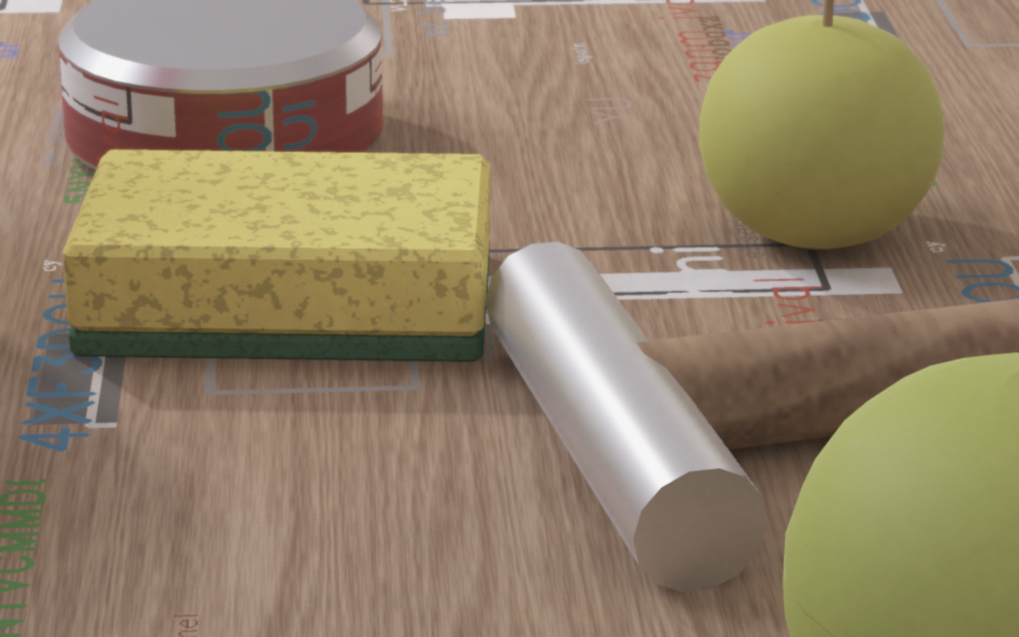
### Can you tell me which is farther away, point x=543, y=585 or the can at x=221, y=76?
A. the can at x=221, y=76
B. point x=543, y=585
A. the can at x=221, y=76

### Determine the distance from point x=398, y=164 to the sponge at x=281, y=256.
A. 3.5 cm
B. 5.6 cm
B. 5.6 cm

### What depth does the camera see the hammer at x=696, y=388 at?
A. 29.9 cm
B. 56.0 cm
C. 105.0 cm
B. 56.0 cm

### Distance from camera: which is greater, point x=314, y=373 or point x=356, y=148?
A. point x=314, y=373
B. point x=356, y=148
B. point x=356, y=148

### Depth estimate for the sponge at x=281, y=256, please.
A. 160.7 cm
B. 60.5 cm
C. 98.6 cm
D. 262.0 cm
B. 60.5 cm

